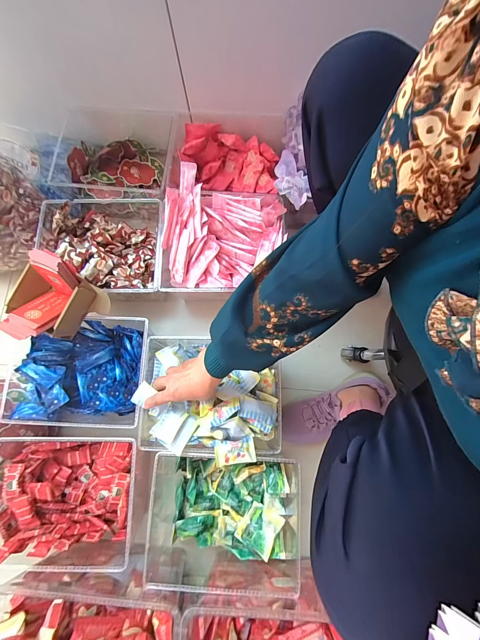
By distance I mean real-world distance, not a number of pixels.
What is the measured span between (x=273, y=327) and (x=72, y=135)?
788 millimetres

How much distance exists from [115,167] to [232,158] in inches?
11.85

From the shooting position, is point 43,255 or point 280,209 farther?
point 280,209

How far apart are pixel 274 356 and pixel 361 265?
0.480ft

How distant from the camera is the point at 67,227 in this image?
612 millimetres

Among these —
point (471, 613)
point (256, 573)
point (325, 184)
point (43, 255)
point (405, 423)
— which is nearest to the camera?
point (471, 613)

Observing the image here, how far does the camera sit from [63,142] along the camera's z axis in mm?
712

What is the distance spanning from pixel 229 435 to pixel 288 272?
0.327 m

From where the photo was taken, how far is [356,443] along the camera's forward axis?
31.7 centimetres

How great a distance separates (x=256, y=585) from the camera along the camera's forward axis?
50.1 centimetres

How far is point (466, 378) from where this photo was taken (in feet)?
0.626

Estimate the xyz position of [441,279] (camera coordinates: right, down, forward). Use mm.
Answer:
(144, -29, 204)

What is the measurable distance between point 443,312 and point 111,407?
55.4cm

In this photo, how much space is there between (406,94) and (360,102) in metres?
0.221

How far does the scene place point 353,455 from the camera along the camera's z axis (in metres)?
0.297

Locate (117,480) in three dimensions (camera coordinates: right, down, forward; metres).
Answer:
(-0.240, 0.315, 0.557)

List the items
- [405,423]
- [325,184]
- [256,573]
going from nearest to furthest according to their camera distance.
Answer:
1. [405,423]
2. [325,184]
3. [256,573]

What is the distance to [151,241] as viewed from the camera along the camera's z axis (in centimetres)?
67.4

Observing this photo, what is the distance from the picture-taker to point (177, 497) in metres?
0.561

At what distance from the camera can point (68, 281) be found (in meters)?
0.490

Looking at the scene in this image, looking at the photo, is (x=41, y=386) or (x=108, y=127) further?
(x=108, y=127)

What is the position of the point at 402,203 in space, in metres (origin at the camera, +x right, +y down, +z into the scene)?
(0.106, -0.076, 0.185)
